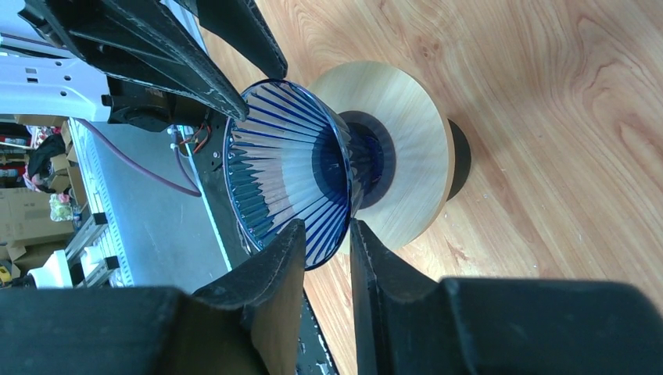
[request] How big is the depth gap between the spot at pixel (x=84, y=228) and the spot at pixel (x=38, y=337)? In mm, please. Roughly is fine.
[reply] Around 788 mm deeper.
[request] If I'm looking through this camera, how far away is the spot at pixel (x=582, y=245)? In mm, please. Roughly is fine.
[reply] 257 mm, roughly.
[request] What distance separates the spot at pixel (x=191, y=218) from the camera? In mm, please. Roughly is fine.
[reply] The spot at pixel (x=191, y=218) sits about 571 mm away.
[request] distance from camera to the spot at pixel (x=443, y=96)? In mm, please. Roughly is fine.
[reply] It's roughly 312 mm from the lens.
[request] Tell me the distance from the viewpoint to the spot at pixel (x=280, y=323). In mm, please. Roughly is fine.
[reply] About 77 mm from the camera.
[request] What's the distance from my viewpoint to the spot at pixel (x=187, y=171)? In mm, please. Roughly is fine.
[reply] I'd estimate 569 mm.
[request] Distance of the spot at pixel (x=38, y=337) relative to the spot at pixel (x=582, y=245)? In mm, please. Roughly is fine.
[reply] Roughly 319 mm.
